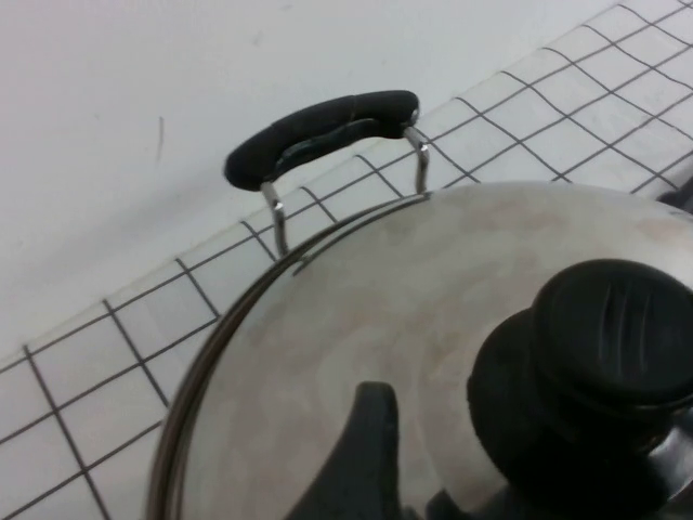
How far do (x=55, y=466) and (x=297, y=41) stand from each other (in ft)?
0.92

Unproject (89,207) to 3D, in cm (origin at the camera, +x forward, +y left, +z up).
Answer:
(38.8, 14.9, 3.6)

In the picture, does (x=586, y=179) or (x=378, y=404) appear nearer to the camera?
(x=378, y=404)

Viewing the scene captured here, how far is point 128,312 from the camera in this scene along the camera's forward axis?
0.43 meters

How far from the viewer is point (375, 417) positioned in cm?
9.7

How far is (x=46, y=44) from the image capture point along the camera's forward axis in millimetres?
309

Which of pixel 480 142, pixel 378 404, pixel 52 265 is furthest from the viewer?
pixel 480 142

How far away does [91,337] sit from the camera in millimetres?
420

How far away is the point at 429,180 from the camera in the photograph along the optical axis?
517 millimetres

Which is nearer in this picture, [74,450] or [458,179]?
[74,450]

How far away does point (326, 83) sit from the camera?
0.44 m

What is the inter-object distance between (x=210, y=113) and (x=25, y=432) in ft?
0.70

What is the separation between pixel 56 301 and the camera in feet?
1.36

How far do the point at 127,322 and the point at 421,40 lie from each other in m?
0.28

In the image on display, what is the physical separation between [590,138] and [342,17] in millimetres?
251

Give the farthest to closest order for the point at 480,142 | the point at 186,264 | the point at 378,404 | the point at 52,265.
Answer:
1. the point at 480,142
2. the point at 186,264
3. the point at 52,265
4. the point at 378,404

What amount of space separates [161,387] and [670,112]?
1.534ft

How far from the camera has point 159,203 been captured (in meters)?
0.42

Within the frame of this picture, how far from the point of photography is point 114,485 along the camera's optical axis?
35.1 cm

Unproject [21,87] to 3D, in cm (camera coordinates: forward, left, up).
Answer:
(31.5, 15.3, 8.7)

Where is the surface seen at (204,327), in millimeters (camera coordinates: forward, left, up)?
(424, 89, -39)

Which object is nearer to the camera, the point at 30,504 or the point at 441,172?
the point at 30,504

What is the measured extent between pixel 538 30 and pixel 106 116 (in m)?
0.38
